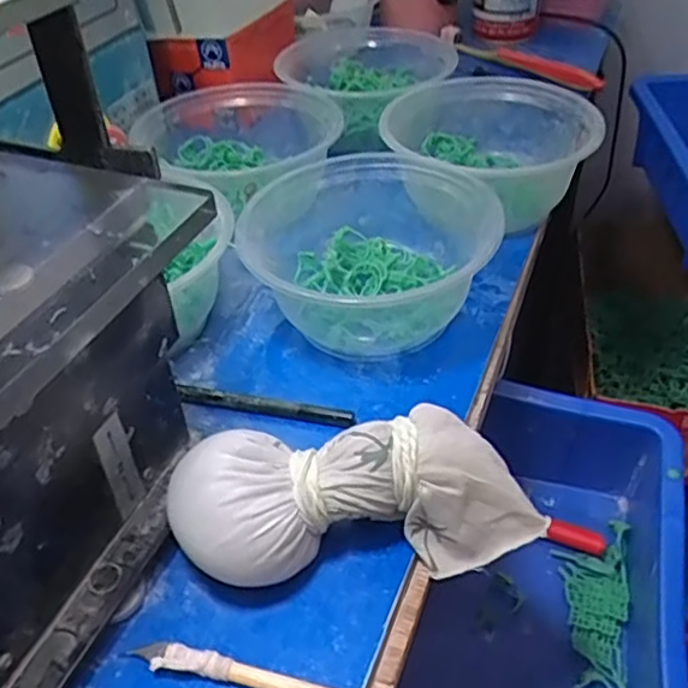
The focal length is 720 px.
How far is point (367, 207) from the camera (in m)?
0.369
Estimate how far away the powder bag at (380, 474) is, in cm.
29.0
